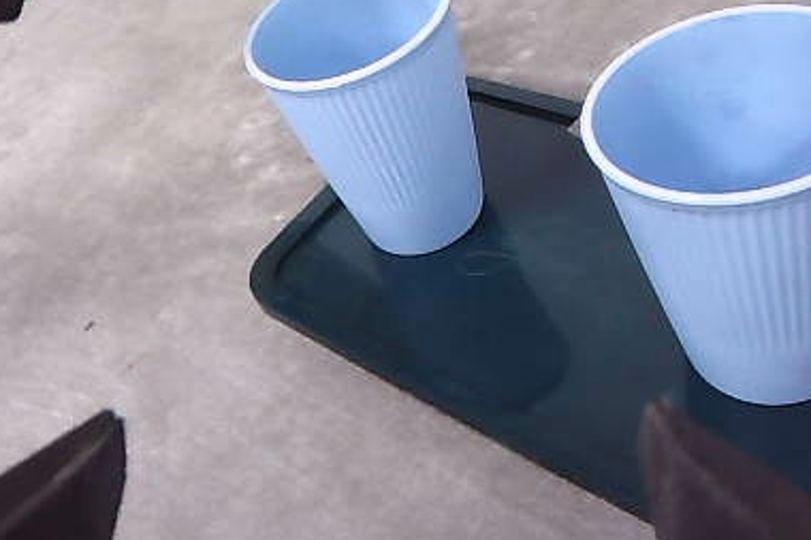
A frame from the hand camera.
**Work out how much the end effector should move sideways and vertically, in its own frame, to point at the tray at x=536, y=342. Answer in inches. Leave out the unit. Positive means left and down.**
-2.2, 4.1

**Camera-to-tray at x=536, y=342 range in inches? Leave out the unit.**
14.1

